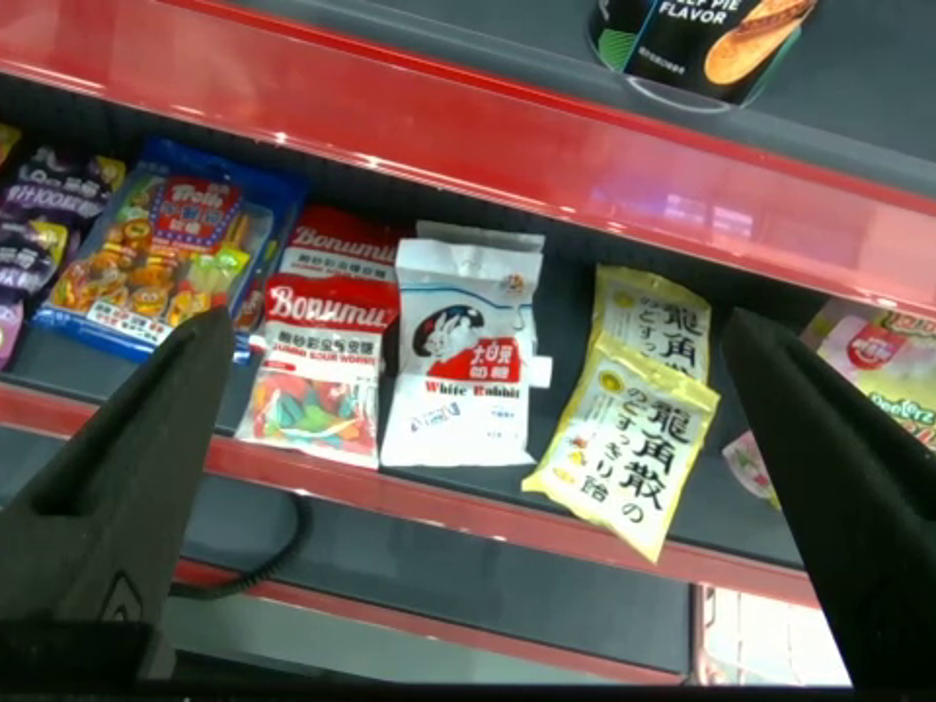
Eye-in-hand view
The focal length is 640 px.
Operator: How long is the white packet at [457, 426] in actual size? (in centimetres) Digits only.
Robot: 21.4
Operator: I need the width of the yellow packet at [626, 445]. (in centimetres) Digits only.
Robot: 12.9
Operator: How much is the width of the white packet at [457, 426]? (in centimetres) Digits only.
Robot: 12.3
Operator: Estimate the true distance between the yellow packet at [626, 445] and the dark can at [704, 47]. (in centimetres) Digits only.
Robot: 45.6
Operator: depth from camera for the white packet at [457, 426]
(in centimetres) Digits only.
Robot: 58.3
